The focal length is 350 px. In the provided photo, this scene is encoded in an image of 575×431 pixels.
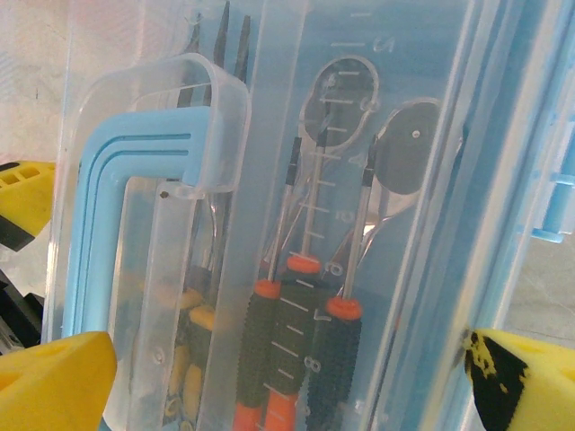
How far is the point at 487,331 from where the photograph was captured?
0.09 metres

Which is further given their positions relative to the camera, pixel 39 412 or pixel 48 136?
pixel 48 136

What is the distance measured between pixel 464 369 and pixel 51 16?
49.2 cm

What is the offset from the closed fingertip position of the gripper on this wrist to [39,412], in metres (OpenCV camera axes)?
(-0.048, 0.002, -0.026)

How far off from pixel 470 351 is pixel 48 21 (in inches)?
19.49

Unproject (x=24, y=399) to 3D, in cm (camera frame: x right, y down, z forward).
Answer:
(-4.7, 3.3, 6.3)

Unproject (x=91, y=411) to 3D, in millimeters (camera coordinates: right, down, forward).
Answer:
(-46, 47, 84)

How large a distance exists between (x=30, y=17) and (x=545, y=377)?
55.2cm

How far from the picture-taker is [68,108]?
367 mm

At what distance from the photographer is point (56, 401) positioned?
7.2cm

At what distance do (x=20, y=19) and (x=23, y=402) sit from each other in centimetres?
53.0

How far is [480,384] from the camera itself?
0.09m

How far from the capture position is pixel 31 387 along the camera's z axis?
6.5cm

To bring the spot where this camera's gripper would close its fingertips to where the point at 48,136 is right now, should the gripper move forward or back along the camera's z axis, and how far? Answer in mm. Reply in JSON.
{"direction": "forward", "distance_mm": 303}

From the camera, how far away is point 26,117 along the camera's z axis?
1.395ft

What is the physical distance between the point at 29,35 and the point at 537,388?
55.0 cm

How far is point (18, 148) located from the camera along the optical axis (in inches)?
17.39

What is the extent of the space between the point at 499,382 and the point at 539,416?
0.01 meters

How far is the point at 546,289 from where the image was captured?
5.92 inches

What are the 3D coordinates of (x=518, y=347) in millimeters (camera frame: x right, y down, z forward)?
(52, 29, 77)

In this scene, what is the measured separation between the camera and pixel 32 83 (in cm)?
41.3
